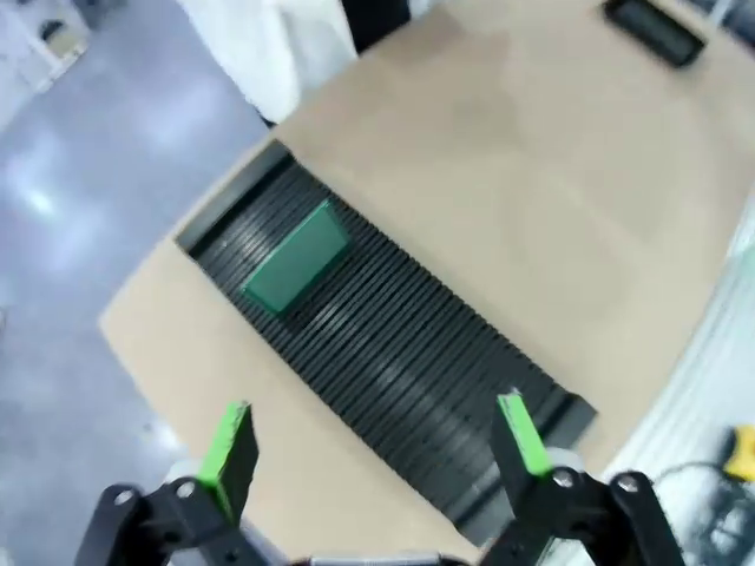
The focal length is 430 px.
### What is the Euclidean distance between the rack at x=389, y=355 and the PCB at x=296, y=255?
13.9 cm

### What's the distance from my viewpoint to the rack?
43.2 cm

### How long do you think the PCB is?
11.9 cm

